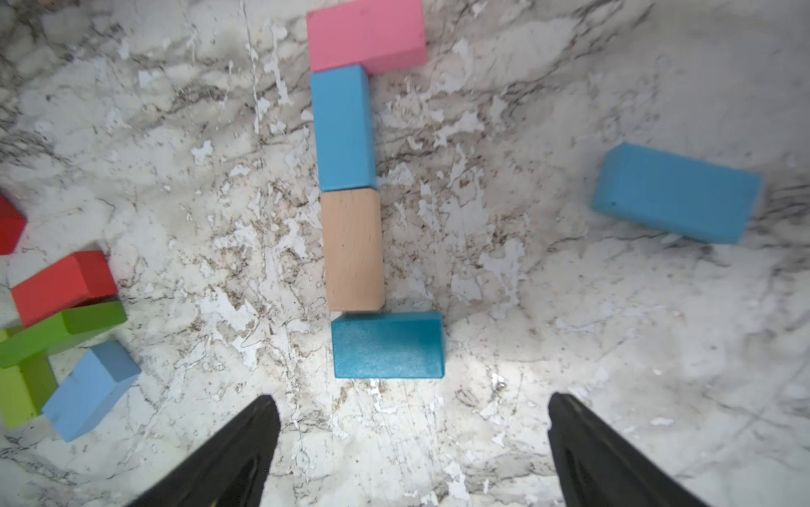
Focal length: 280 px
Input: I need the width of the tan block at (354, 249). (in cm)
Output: 3.2 cm
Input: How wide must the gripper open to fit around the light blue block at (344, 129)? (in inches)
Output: 1.2 in
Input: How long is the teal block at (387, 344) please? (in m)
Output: 0.059 m
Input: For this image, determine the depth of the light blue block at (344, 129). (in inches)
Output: 5.8 in
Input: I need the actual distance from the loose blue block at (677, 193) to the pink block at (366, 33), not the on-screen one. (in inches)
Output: 6.4 in
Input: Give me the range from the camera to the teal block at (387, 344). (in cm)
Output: 14.8 cm
